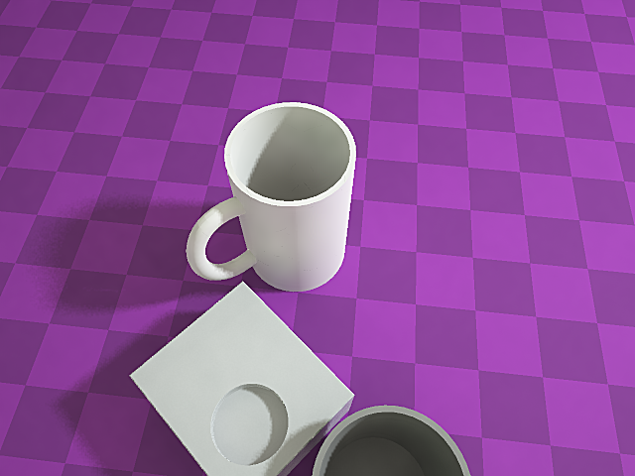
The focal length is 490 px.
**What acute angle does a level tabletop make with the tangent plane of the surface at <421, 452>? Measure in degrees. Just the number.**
85

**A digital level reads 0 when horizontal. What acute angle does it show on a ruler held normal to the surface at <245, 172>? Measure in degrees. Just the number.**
0

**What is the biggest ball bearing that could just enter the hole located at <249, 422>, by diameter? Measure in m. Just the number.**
0.038

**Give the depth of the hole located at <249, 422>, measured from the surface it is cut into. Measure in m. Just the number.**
0.007

